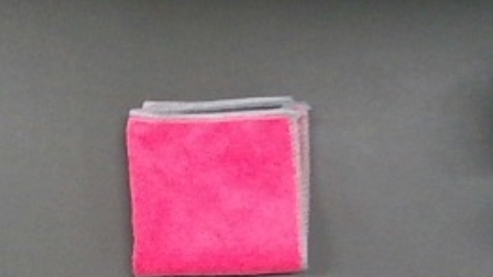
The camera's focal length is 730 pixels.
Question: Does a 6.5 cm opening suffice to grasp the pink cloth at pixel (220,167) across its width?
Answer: no

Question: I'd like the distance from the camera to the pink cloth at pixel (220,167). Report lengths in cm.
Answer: 49.3 cm

